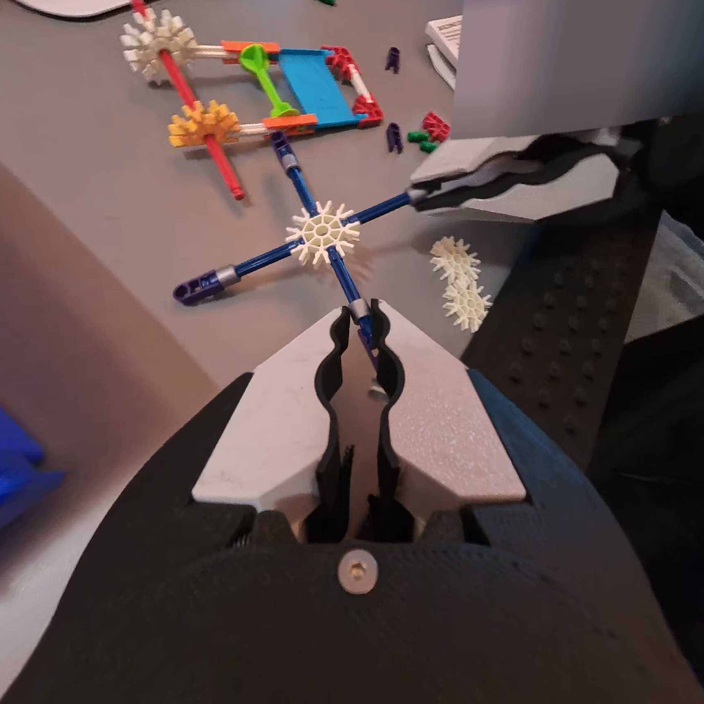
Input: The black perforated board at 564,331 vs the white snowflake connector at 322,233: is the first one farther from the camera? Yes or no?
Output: yes
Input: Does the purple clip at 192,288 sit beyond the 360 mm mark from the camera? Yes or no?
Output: no
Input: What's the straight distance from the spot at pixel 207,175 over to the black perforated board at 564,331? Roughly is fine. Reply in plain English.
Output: Looks like 245 mm.
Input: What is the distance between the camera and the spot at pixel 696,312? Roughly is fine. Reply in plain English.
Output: Close to 1835 mm.
